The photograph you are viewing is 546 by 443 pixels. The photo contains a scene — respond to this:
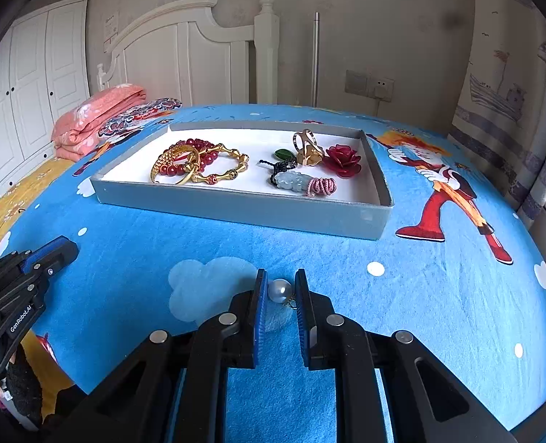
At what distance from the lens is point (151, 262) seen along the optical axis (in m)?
0.143

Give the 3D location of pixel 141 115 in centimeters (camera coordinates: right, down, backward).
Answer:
(-47.5, -38.0, -63.2)

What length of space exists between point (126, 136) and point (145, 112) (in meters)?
0.357

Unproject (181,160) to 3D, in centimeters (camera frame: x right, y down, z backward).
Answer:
(-11.7, -7.8, -26.0)

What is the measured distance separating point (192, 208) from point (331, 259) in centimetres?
11.3

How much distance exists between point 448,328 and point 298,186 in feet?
0.534

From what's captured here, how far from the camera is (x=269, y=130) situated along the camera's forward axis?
0.284 m

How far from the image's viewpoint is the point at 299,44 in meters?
0.632

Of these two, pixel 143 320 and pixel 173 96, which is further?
pixel 173 96

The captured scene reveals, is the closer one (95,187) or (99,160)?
(95,187)

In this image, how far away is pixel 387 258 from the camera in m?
0.143

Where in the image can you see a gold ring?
(307, 149)

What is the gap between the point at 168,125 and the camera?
303mm

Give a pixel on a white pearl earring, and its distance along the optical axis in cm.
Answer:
(281, 290), 11.7 cm

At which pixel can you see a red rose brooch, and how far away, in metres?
(342, 160), 0.215 metres

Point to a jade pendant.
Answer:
(291,181)

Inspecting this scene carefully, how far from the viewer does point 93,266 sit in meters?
0.137

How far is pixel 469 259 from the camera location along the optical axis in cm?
13.4

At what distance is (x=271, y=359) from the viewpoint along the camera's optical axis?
9.7 cm

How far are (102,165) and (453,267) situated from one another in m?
0.478

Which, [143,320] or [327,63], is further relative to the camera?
[327,63]

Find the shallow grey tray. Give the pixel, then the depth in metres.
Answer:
(242, 209), 0.160 metres
